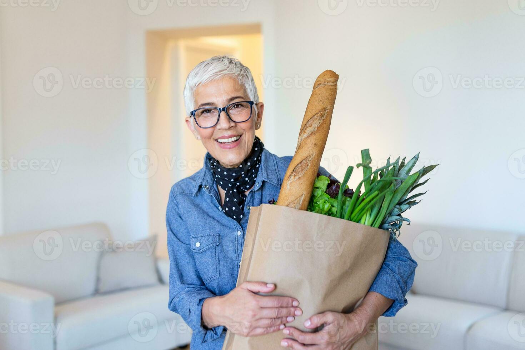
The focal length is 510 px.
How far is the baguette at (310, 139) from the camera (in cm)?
115.4
